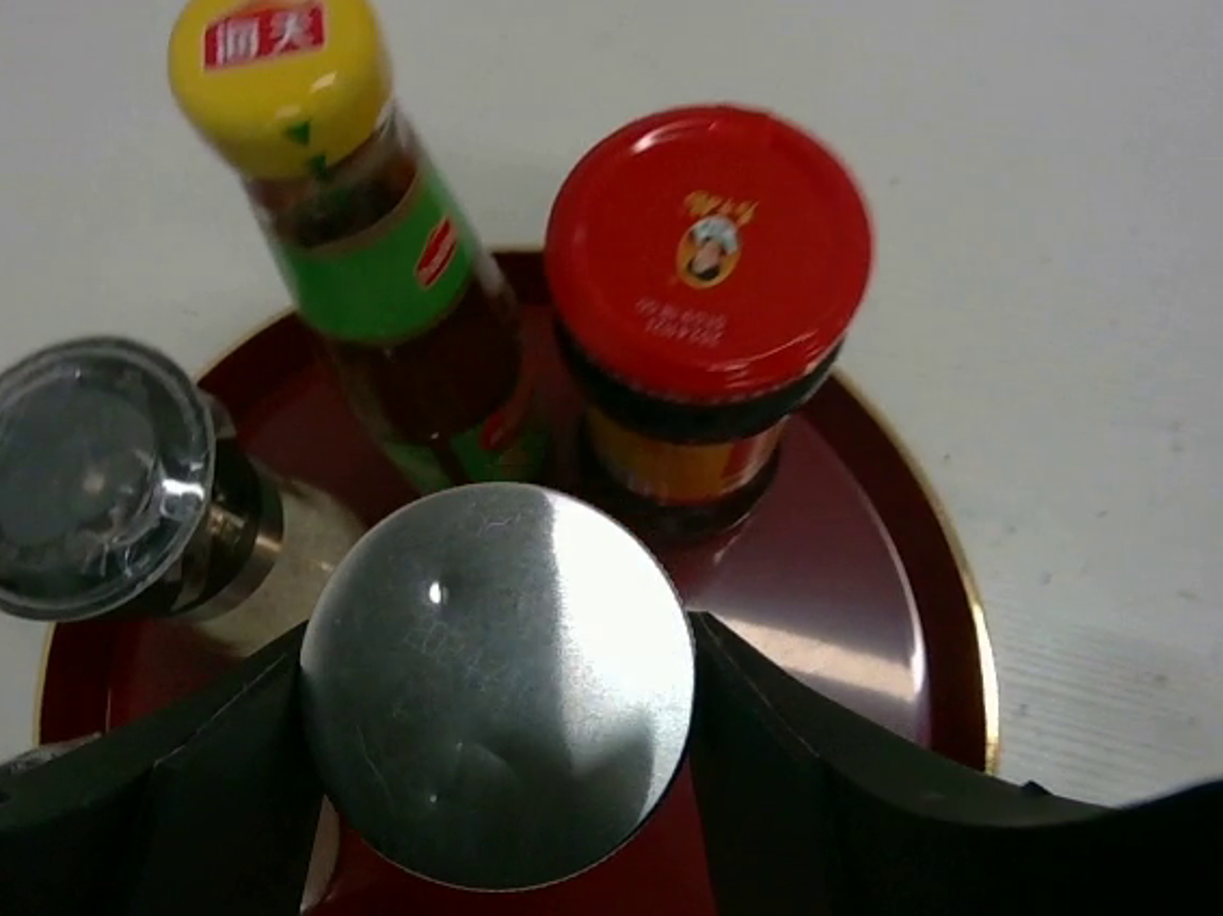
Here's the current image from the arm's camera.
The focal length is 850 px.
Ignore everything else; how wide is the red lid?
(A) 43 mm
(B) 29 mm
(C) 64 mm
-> (C)
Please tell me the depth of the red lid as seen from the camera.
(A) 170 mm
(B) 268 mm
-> (A)
